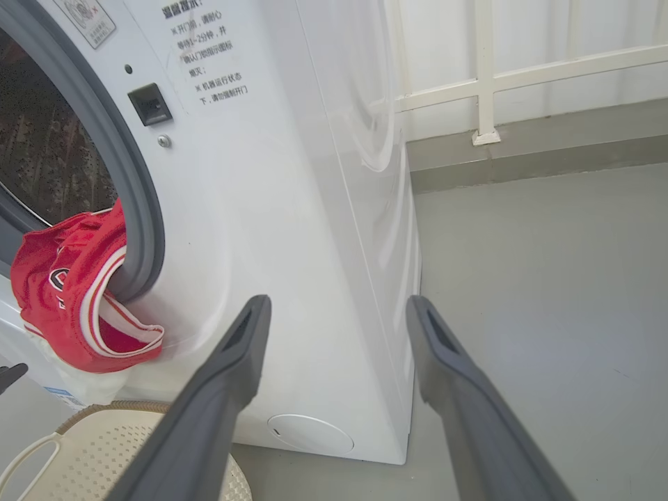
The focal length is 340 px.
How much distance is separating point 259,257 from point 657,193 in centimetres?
83.5

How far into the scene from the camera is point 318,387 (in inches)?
12.26

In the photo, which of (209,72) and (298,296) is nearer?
(209,72)

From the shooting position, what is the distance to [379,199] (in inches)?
13.17

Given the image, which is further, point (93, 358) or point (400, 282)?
point (400, 282)

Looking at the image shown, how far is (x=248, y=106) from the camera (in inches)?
6.54

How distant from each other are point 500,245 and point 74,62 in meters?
0.697

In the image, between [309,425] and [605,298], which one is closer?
[309,425]

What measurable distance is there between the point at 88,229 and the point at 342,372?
0.942 feet

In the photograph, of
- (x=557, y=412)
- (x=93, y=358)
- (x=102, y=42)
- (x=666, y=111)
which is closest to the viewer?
(x=102, y=42)

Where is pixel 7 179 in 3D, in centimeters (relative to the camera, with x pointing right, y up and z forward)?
(-39.9, 8.7, 39.8)

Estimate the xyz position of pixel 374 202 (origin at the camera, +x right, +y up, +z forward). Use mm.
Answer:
(36, 43, 309)

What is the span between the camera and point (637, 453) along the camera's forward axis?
1.170 feet

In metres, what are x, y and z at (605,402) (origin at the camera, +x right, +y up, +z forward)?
(0.326, -0.183, 0.408)

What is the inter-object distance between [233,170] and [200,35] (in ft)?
0.217

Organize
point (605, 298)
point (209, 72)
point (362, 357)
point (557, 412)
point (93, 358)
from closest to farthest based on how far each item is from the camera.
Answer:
point (209, 72), point (362, 357), point (93, 358), point (557, 412), point (605, 298)

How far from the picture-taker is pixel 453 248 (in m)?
0.719

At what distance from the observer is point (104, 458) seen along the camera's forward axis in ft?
1.515

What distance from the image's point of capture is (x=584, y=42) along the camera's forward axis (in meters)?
0.742

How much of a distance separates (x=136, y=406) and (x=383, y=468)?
0.308 m

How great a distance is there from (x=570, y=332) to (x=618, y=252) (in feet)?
0.676

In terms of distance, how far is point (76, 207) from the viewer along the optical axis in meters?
0.484

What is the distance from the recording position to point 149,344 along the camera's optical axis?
1.101ft
